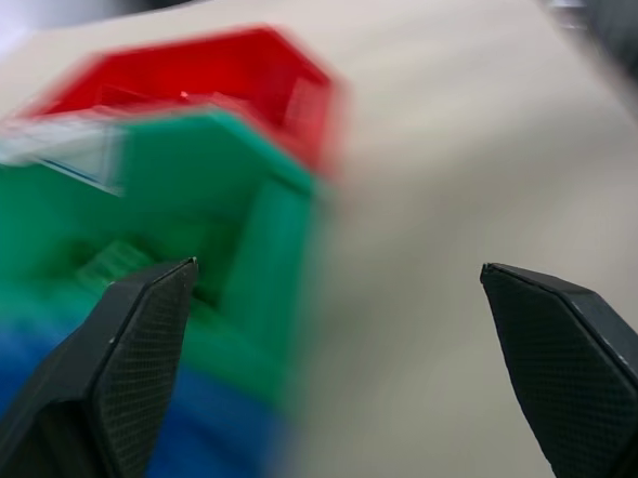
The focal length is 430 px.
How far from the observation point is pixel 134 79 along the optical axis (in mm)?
325

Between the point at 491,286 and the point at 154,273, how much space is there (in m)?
0.075

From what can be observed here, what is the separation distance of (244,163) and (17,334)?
0.115 meters

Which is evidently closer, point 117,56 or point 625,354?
point 625,354

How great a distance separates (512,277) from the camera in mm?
90

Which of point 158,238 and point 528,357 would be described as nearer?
point 528,357

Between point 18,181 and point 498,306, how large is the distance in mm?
228

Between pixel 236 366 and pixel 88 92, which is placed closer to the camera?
pixel 236 366

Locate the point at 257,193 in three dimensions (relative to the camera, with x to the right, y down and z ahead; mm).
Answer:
(-31, -23, 212)

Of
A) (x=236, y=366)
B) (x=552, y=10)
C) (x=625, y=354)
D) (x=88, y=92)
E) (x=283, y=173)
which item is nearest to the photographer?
(x=625, y=354)

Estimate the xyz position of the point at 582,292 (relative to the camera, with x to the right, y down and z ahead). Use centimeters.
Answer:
(4.6, 1.0, 7.6)

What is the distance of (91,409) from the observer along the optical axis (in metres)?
0.054

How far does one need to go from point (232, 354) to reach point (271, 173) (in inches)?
4.10

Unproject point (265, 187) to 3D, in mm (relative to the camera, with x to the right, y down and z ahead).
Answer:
(-26, -25, 208)

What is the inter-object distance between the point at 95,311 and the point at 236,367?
0.062 m

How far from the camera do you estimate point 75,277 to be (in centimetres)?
23.2

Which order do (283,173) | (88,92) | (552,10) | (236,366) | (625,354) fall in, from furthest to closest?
1. (552,10)
2. (88,92)
3. (283,173)
4. (236,366)
5. (625,354)

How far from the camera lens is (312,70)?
0.963 ft

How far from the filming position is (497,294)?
0.096 meters

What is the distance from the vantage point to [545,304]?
0.253 feet

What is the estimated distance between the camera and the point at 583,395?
6.6 cm

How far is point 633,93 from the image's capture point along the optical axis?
295 mm

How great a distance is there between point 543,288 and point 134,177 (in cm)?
20.2
